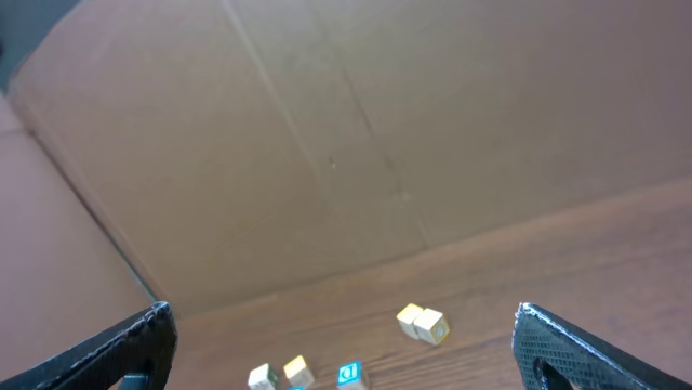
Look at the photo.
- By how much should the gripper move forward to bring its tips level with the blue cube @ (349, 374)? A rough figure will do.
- roughly 23 cm
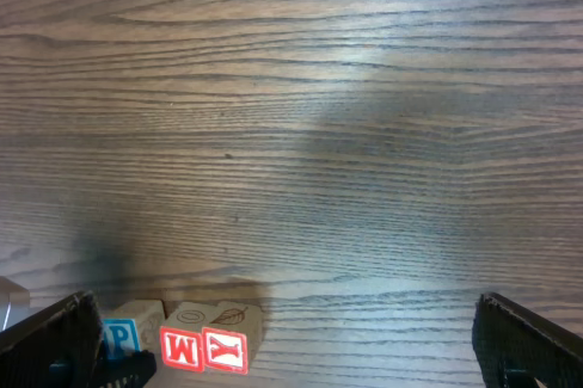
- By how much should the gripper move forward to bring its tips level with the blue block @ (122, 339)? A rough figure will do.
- roughly 12 cm
